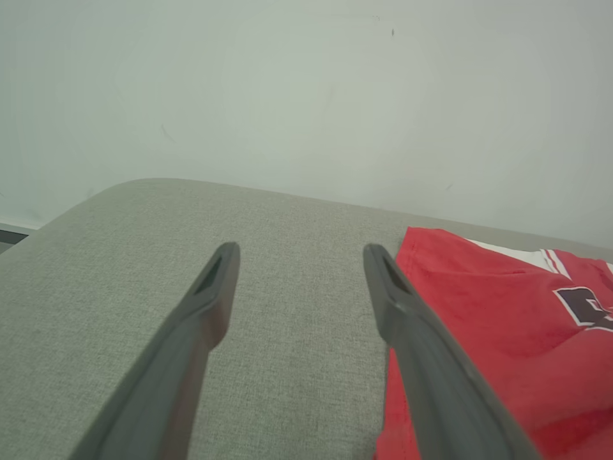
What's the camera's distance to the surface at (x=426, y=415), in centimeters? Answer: approximately 6.5 centimeters
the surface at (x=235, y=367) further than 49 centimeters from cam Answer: no
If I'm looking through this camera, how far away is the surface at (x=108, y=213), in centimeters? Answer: approximately 36.9 centimeters
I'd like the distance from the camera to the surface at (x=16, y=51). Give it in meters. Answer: approximately 0.568 meters
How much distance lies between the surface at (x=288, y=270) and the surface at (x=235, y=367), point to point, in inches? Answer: approximately 4.4 inches
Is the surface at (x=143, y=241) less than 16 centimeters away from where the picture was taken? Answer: no
